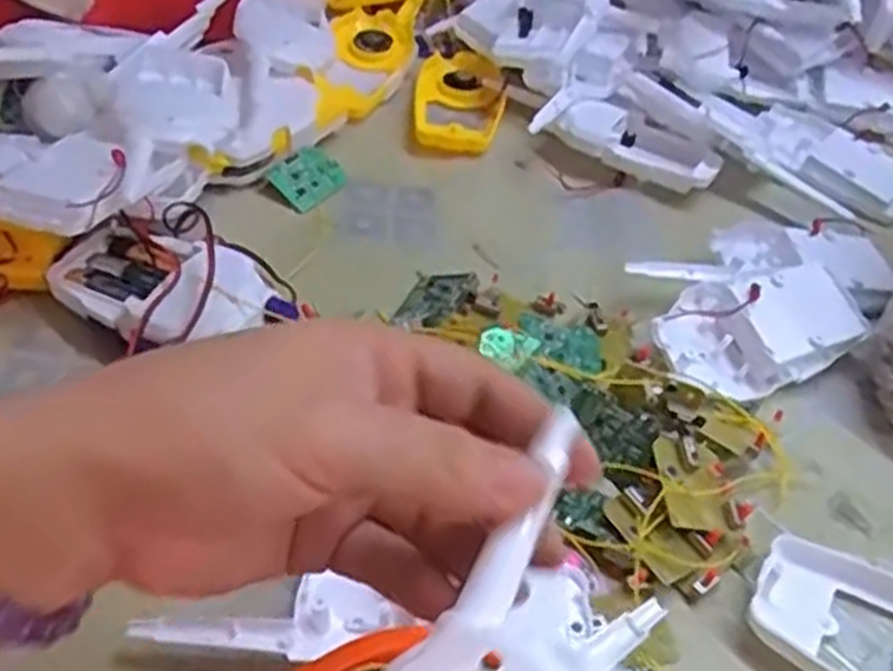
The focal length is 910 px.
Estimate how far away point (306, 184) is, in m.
0.54
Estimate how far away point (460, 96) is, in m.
0.61
